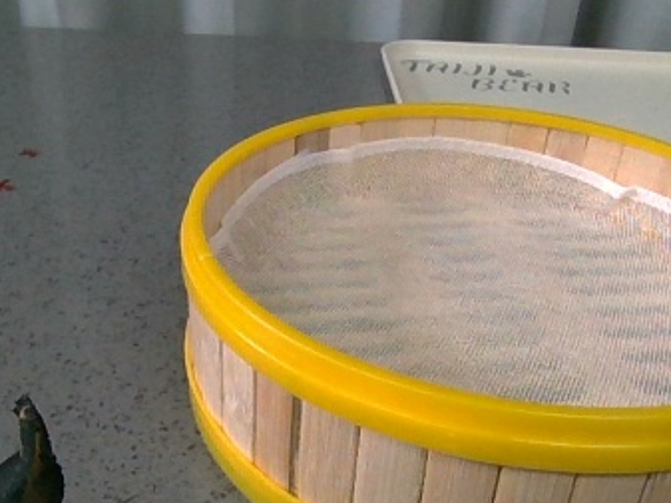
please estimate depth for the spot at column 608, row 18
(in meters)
0.743 m
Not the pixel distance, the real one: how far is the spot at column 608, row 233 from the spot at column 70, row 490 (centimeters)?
23.9 cm
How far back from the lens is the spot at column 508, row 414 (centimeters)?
17.8 cm
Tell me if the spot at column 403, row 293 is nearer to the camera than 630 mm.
yes
